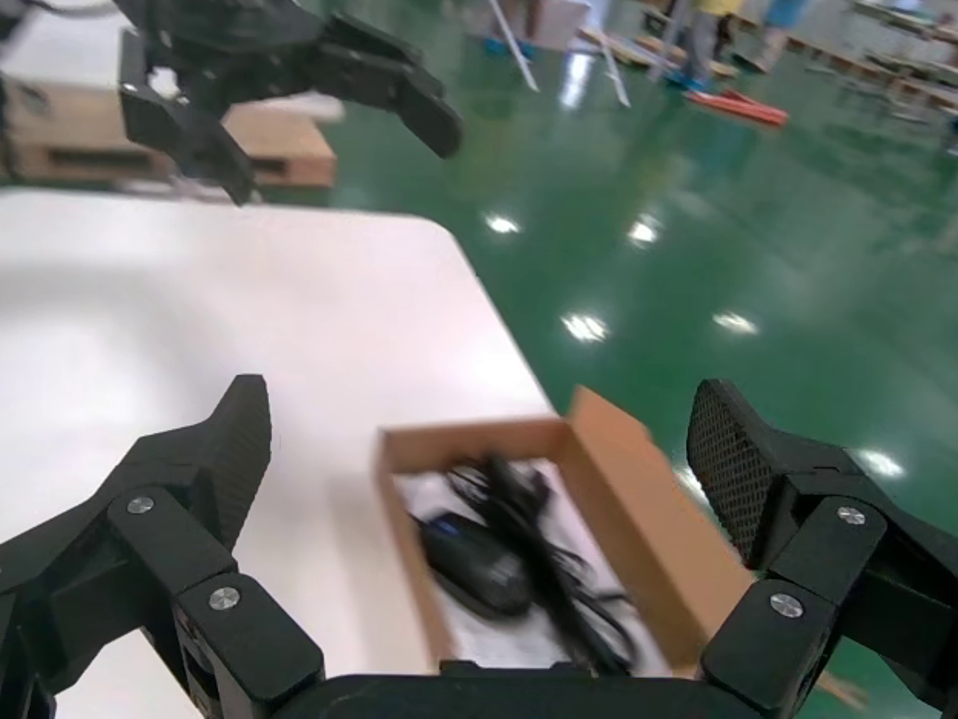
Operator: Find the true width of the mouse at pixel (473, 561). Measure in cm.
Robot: Roughly 5.3 cm.
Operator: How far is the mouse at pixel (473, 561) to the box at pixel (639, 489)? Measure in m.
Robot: Roughly 0.153 m.
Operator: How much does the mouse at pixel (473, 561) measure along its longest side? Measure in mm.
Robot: Around 105 mm, longest side.
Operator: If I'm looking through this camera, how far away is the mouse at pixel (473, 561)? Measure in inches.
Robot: 19.0 in.
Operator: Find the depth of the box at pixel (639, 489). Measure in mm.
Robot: Estimated at 540 mm.
